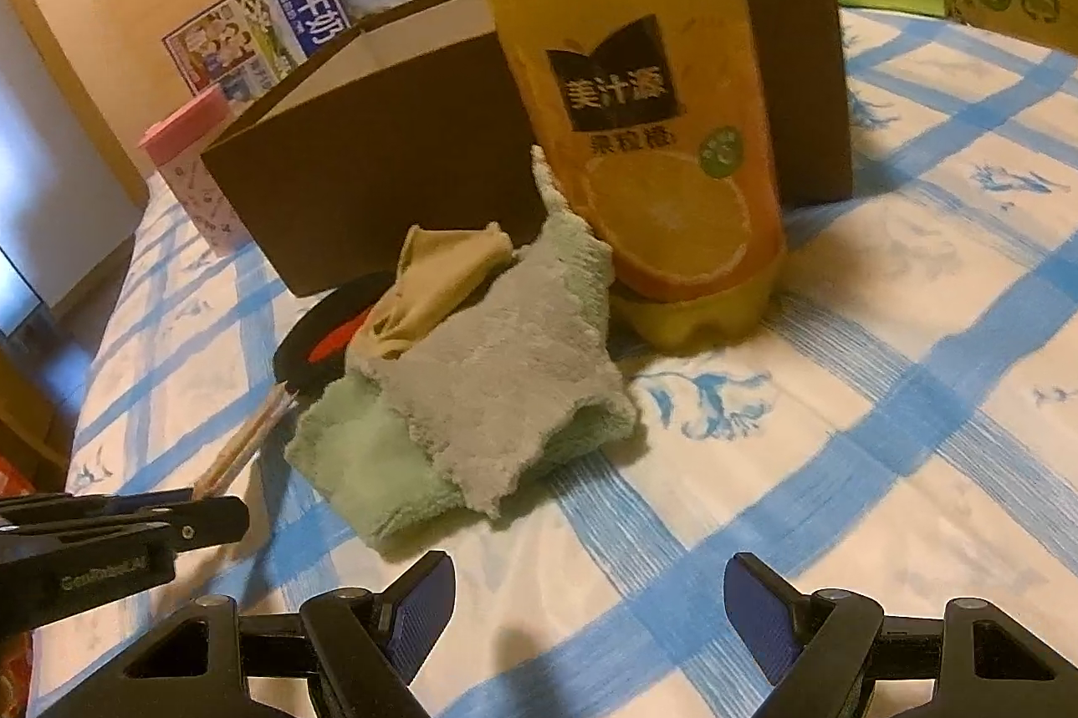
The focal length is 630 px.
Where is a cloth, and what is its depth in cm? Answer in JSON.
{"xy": [422, 294], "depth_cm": 27.2}
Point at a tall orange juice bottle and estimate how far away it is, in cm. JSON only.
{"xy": [643, 112], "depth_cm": 17.6}
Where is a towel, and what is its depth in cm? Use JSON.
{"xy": [493, 406], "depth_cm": 21.2}
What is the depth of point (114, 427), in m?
0.356
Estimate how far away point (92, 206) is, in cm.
207.7
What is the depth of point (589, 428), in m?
0.216
